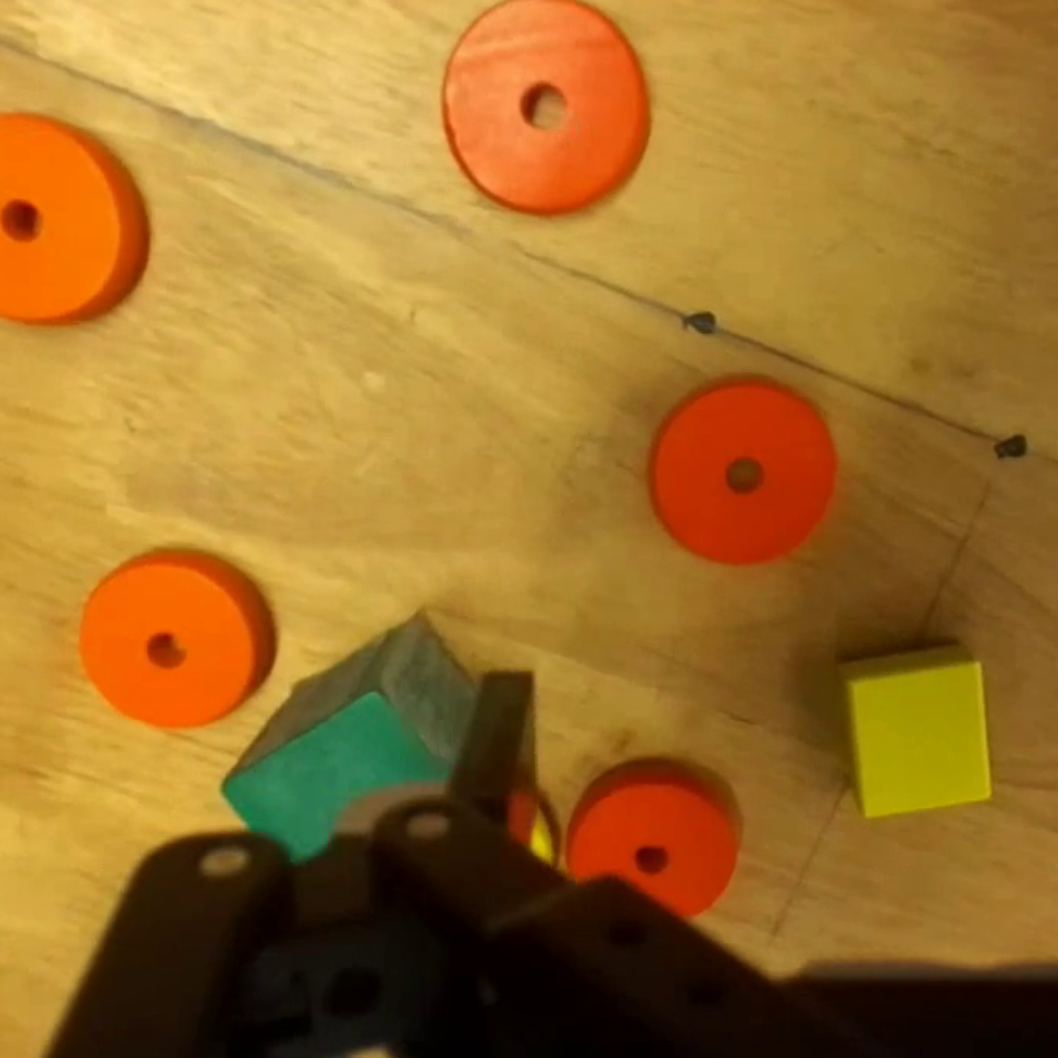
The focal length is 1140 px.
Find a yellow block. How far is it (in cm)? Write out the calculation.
Pixel: (920, 732)
Edges: (908, 650), (929, 810)
Apparent span = √((929 - 908)² + (810 - 650)²) = 161 px
Real span ≈ 3.4 cm
Depth = focal length × real span / apparent span = 1140 × 3.4 / 161 = 24.1 cm
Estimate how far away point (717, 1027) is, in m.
0.080
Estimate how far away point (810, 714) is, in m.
0.247
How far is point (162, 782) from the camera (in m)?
0.254
